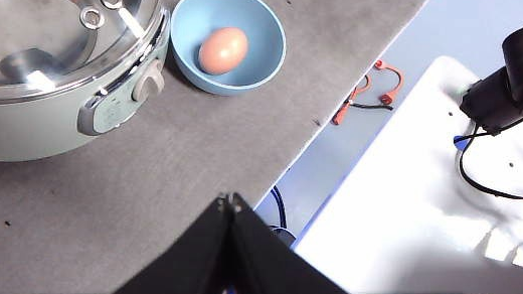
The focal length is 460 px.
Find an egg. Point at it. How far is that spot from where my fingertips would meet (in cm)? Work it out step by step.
Where the fingertips would meet: at (228, 208), depth ≈ 13.3 cm
Egg: at (224, 49), depth ≈ 46.8 cm
Forward = object depth − fingertip depth = 46.8 − 13.3 = 33.5 cm
Right of the fingertips ≈ -0.4 cm
Down from the fingertips ≈ -9.5 cm
Straight-line distance = √(forward² + right² + down²) = √(33.5² + (-0.4)² + (-9.5)²) = 34.8 cm
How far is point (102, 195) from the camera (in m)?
0.419
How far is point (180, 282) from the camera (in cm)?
8.3
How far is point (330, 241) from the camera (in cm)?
44.9
